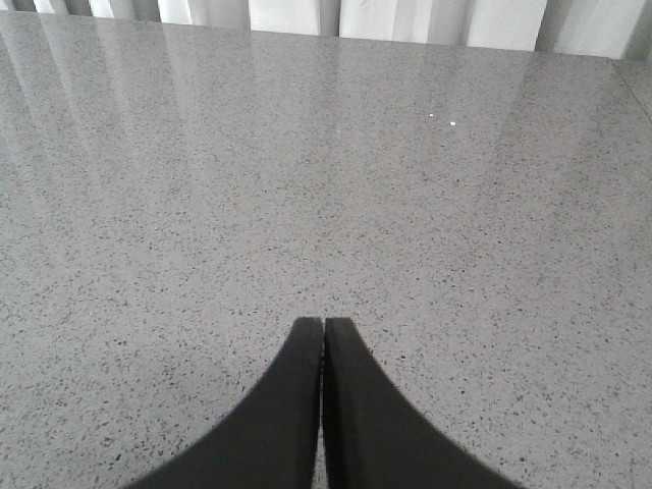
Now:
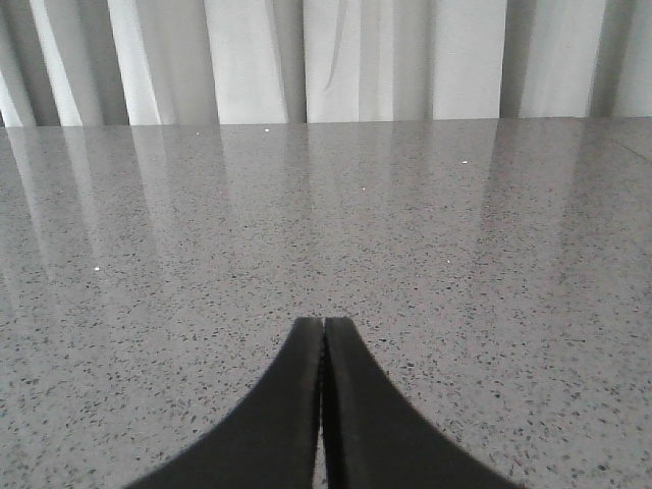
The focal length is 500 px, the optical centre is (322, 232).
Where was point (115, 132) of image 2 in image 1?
[148, 34]
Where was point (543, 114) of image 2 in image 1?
[579, 51]
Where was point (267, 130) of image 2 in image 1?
[298, 46]
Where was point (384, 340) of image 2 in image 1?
[386, 331]
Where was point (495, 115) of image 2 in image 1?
[530, 47]
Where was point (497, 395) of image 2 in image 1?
[463, 392]
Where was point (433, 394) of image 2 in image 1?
[416, 386]
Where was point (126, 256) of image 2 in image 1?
[178, 214]
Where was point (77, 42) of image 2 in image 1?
out of view
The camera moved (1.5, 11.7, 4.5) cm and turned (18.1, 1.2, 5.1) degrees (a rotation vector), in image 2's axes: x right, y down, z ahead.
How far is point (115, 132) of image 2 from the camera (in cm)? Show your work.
In image 1: (148, 34)
Lens distortion: small
With the camera's turn undone = (148, 34) rotated by (-18.1, -1.2, -5.1) degrees = (139, 216)
Disparity in y = 216 − 132 = 84 px
Pixels from centre = 216 − 232 = -16 px
Depth = (focal length × move down − pixels from centre × move ahead) ÷ disparity = (500 × 11.7 − (-16) × 4.5) ÷ 84 = (5850 − (-72)) ÷ 84 = 5922 ÷ 84 = 70.5 cm
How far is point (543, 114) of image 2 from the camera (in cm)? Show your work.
In image 1: (579, 51)
Lens distortion: small
With the camera's turn undone = (579, 51) rotated by (-18.1, -1.2, -5.1) degrees = (541, 197)
Disparity in y = 197 − 114 = 83 px
Pixels from centre = 197 − 232 = -35 px
Depth = (focal length × move down − pixels from centre × move ahead) ÷ disparity = (500 × 11.7 − (-35) × 4.5) ÷ 83 = (5850 − (-157.5)) ÷ 83 = 6007.5 ÷ 83 = 72.4 cm
